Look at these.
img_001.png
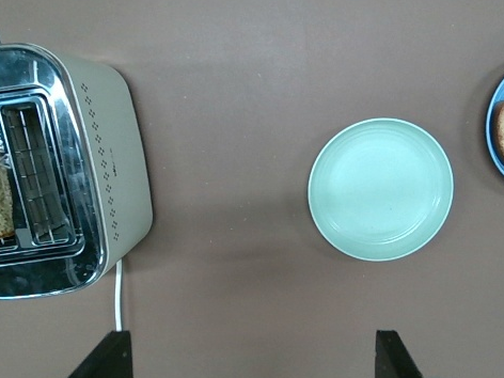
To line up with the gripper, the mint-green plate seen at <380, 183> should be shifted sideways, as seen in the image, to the left.
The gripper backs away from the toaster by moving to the right.
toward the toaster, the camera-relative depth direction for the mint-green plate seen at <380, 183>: closer
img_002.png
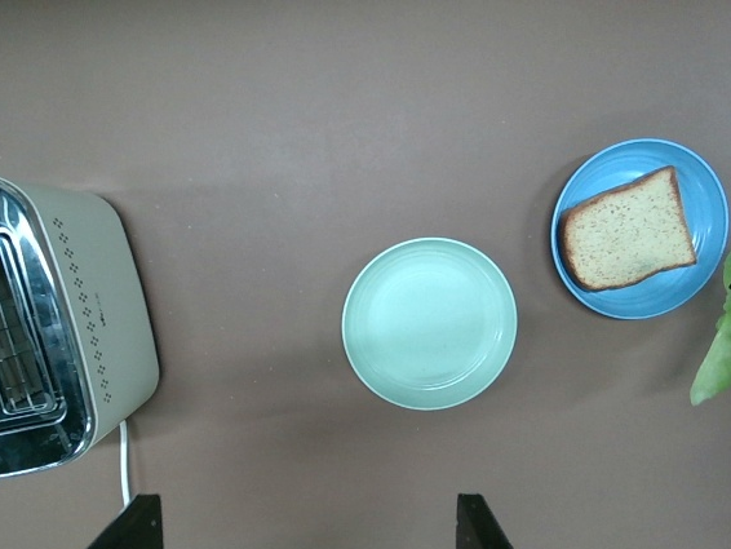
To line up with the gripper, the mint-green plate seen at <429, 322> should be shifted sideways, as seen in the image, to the left.
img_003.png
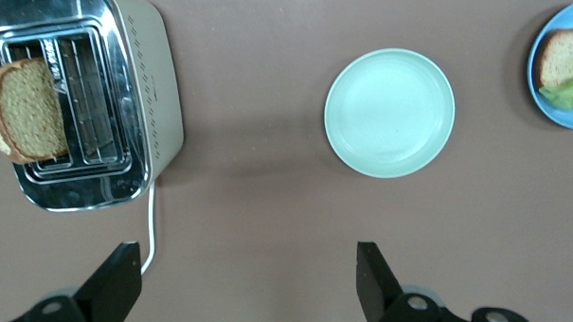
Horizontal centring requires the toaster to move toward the right.
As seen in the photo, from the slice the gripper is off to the right.
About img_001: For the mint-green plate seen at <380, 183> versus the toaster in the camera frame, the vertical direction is down.
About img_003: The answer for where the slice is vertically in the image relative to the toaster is down.
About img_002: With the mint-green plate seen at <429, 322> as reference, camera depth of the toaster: closer.
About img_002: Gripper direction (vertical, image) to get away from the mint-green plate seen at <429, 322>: down.
